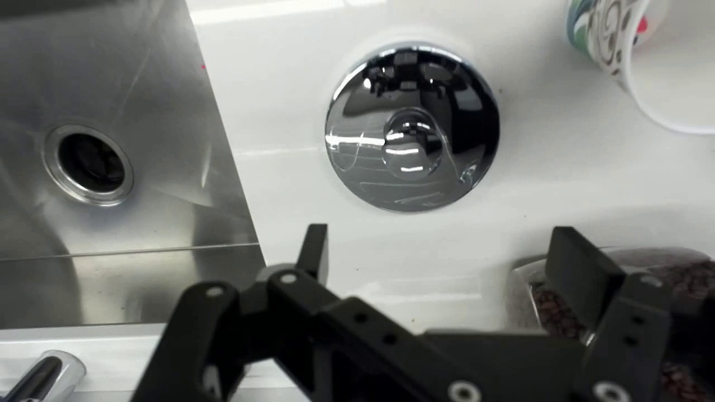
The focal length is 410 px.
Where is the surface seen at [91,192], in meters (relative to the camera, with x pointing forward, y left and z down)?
(0.581, 0.381, -0.014)

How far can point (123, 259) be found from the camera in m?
0.627

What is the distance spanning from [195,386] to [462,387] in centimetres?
4.9

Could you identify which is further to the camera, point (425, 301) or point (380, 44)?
point (425, 301)

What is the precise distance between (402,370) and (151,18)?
49.5cm

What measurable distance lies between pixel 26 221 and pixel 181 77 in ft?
1.210

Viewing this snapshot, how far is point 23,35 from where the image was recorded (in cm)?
47.0

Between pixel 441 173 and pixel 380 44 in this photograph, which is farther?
pixel 441 173

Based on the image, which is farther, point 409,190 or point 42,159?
point 42,159

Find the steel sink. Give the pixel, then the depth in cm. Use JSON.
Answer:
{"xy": [140, 234], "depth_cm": 60.5}

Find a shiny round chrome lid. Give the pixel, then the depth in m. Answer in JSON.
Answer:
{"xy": [413, 190], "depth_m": 0.315}

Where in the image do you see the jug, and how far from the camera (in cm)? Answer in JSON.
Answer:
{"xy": [685, 277], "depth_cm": 27.1}

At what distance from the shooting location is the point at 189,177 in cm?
55.1

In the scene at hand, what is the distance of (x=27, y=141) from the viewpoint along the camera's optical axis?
54.7cm

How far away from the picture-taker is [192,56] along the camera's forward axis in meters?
0.462

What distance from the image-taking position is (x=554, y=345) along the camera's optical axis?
0.092 meters

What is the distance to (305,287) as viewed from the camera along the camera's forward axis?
0.364ft

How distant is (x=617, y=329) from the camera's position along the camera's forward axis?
88 millimetres

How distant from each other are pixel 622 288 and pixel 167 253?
0.618 metres

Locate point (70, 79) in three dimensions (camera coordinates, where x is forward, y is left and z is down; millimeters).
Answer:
(491, 347, -148)
